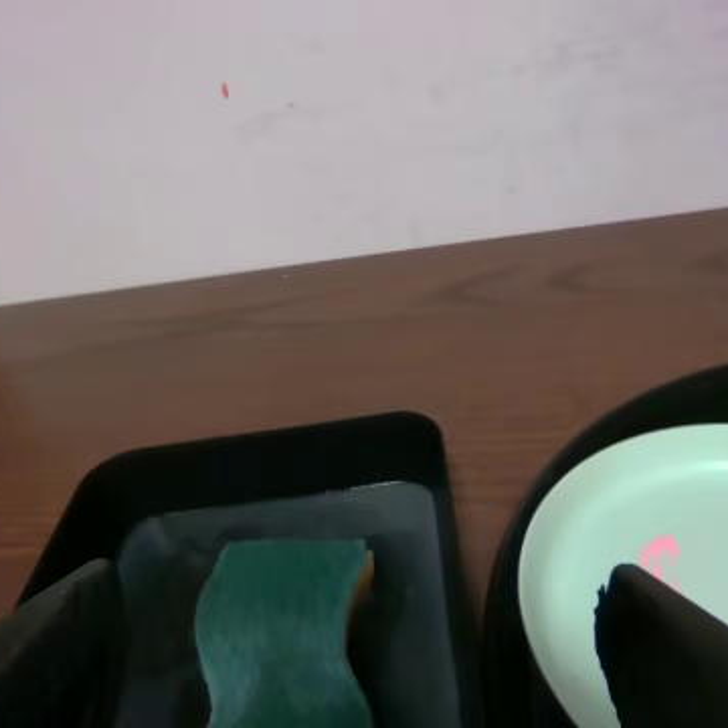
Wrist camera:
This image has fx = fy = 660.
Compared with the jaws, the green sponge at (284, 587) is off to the left.
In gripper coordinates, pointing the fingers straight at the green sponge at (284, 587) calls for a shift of 3.1 cm left and 12.6 cm down.
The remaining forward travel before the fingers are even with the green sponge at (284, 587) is 12.9 cm.
